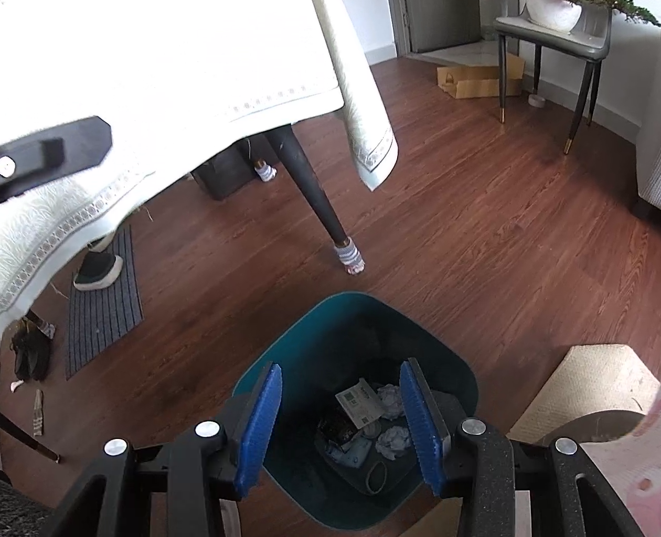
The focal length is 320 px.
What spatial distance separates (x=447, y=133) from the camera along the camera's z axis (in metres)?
1.083

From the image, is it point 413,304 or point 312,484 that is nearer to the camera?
point 312,484

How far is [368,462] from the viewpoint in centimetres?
49.2

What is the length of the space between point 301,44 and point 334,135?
37.30 inches

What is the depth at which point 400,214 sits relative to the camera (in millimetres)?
868

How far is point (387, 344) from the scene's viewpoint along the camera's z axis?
1.499 ft

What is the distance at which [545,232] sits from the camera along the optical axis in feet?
2.377

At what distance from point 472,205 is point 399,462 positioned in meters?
0.686

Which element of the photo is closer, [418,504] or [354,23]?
[418,504]

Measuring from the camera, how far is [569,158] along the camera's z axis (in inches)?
35.12

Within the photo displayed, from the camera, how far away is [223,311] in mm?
792

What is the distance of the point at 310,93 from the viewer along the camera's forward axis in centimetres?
34.6

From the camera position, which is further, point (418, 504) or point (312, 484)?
point (418, 504)

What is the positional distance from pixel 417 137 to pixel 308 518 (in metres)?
1.203

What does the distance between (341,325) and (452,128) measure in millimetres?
1020

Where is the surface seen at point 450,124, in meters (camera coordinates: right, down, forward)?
(0.472, -0.579, 1.126)

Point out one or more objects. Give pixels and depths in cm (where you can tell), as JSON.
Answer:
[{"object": "labelled wrapper", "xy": [360, 401], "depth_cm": 53.8}, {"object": "tablecloth", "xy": [142, 34]}]

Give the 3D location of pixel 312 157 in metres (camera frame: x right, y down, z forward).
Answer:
(-0.068, -0.413, 1.145)
